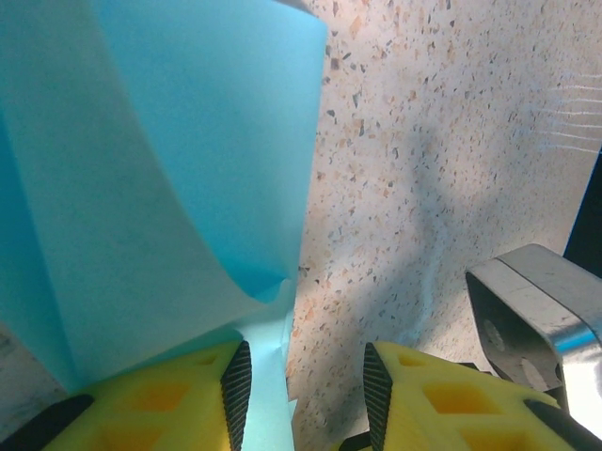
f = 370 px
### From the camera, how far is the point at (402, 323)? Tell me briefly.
Depth: 16.7 cm.

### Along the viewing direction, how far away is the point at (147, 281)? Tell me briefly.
Maybe 6.8 cm.

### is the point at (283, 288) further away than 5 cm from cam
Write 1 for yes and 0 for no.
1

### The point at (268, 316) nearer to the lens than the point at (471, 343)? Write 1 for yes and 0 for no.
1

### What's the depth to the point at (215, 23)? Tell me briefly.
Its depth is about 6.6 cm.

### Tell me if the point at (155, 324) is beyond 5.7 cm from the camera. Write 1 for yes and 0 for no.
1

